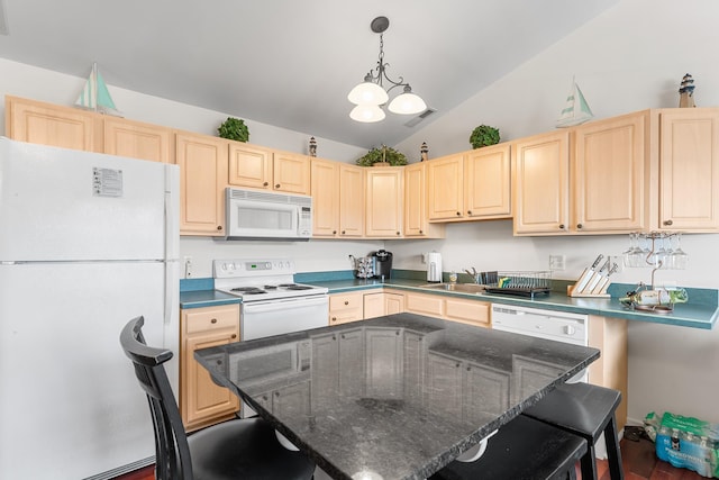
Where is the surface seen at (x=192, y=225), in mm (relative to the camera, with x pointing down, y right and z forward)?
(-111, -1267, 2639)

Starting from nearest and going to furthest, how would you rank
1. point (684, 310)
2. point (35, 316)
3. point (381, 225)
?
point (35, 316) < point (684, 310) < point (381, 225)

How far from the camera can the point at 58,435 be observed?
176 cm

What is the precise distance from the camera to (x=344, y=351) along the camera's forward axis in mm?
1225

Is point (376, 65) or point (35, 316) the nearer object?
point (35, 316)

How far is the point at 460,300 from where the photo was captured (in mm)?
2820

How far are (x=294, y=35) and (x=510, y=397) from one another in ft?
8.40

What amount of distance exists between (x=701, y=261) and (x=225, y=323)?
3.21 m

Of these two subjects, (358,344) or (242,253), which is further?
(242,253)

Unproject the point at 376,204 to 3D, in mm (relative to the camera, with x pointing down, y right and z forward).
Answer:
(-383, 185, 3699)

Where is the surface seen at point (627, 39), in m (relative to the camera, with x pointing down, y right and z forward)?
(-1.46, 1.96, 2.54)

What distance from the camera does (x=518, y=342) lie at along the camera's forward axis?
4.43 ft

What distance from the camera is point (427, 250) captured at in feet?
12.7

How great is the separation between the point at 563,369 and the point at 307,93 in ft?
9.20

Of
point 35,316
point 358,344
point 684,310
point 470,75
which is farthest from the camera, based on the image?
point 470,75

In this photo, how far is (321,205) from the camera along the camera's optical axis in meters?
3.38

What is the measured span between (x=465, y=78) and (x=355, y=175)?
1.37 meters

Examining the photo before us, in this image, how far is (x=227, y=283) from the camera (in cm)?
307

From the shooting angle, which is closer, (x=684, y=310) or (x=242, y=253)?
(x=684, y=310)

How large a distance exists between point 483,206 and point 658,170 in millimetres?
1168

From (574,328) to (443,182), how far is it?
1688 millimetres

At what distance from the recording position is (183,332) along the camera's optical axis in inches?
90.1

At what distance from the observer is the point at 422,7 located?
7.79 feet
